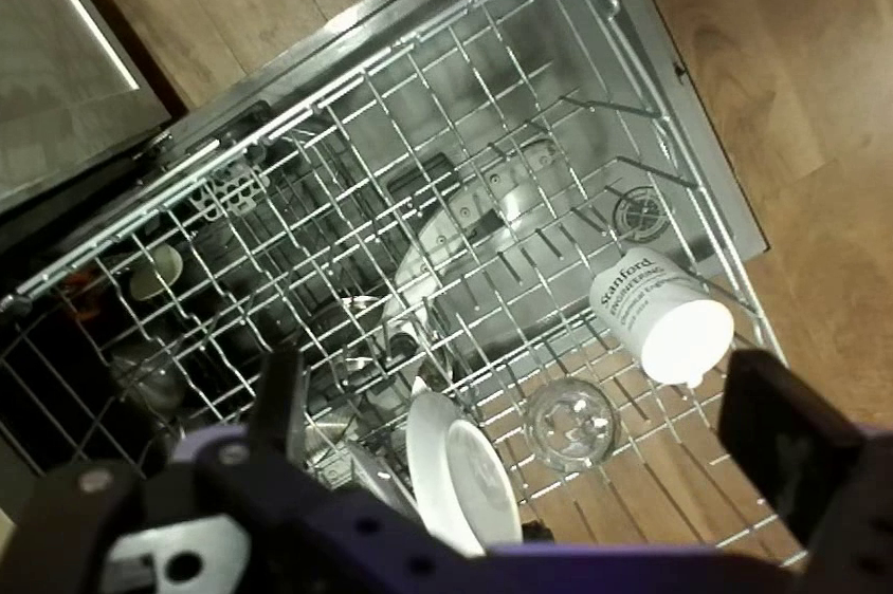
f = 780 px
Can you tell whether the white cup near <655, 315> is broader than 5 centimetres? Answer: yes
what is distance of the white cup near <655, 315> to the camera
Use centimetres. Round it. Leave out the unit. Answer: 62
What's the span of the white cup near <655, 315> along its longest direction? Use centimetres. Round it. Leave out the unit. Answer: 12
